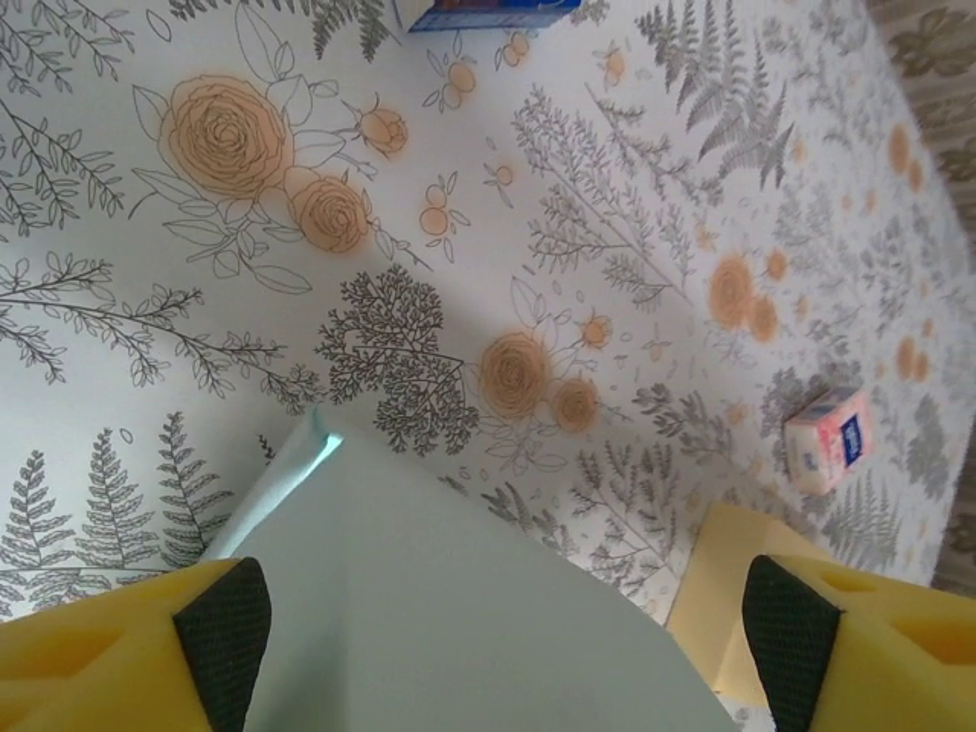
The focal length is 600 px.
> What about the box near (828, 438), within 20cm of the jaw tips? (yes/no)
No
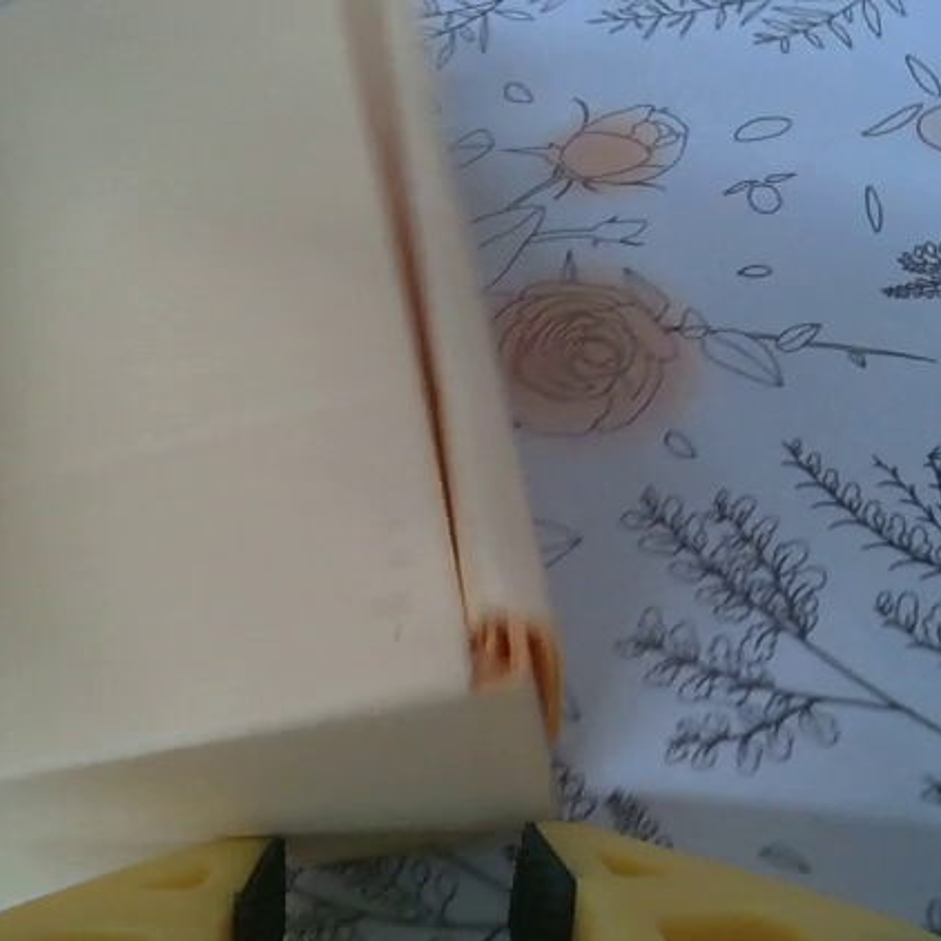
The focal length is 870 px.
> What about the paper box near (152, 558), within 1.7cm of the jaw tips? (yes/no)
No
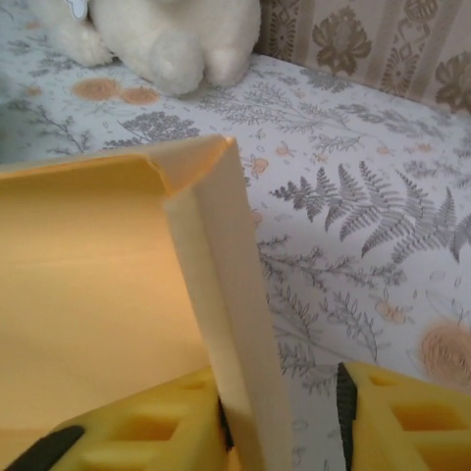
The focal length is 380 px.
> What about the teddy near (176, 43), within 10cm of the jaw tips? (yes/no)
No
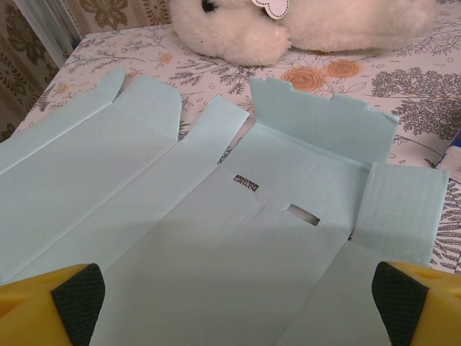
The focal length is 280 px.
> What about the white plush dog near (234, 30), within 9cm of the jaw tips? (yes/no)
No
